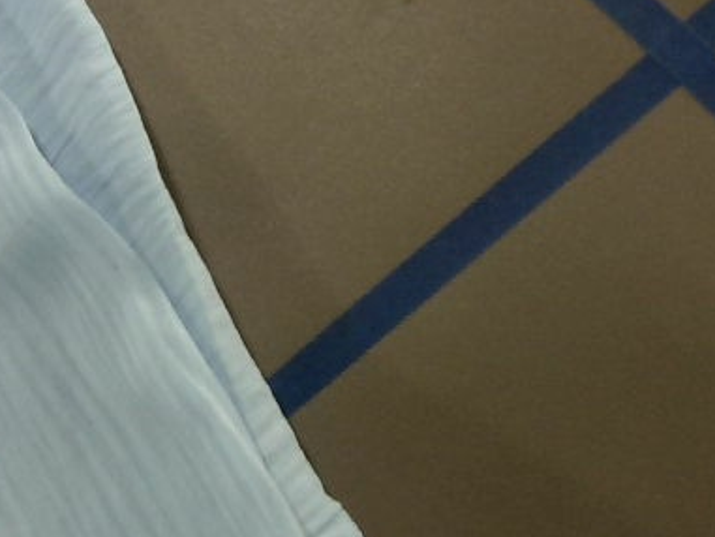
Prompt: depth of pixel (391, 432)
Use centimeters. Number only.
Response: 19.2

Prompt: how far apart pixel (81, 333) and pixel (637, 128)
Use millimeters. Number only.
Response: 132

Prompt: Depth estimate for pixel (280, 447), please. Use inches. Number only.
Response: 7.3

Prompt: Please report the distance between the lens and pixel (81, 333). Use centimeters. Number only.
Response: 19.5

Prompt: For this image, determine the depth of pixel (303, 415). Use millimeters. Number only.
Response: 194

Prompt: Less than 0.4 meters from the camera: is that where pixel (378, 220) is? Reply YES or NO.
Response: YES

